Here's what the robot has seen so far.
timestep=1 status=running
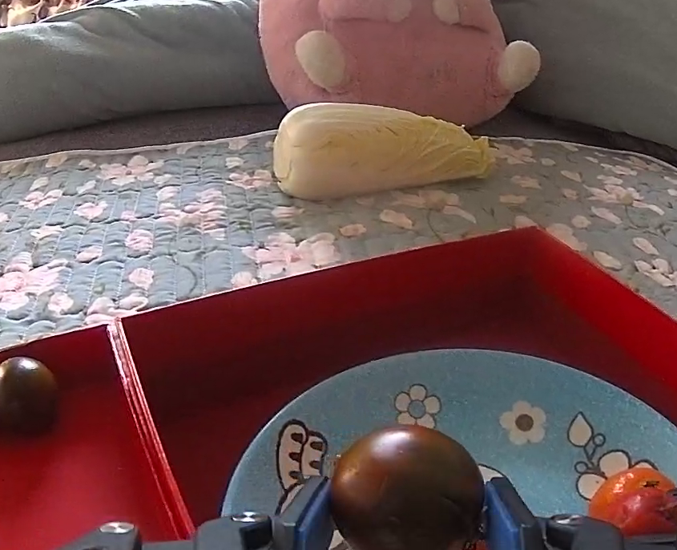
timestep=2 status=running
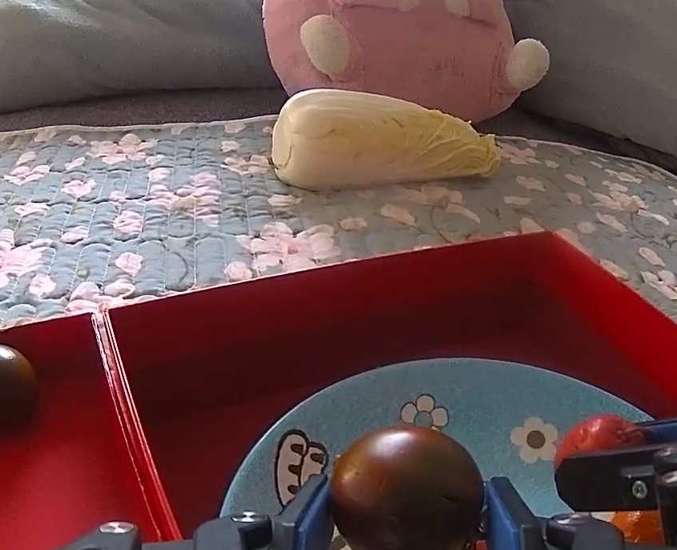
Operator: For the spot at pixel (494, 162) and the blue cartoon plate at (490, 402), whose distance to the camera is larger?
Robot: the spot at pixel (494, 162)
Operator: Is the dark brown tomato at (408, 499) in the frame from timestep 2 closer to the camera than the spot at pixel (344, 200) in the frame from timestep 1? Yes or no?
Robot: yes
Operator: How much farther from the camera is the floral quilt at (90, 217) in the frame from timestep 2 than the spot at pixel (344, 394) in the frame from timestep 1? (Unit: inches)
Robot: 6.2 inches
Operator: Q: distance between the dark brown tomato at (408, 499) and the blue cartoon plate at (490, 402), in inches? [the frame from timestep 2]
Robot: around 5.4 inches
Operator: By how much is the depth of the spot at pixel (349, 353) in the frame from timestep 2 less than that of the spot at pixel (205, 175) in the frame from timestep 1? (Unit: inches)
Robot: 10.6 inches
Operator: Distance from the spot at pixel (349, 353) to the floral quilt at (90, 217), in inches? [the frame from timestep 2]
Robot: around 9.6 inches
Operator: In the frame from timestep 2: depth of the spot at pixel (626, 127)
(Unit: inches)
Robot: around 27.9 inches
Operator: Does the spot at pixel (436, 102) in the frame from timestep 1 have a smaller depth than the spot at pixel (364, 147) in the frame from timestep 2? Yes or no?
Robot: no
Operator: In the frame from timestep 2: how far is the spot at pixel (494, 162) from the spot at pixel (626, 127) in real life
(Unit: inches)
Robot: around 12.2 inches
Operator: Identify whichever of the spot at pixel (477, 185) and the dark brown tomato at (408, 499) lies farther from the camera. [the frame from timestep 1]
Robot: the spot at pixel (477, 185)
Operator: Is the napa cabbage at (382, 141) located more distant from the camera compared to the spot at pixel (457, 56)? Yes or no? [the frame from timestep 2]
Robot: no
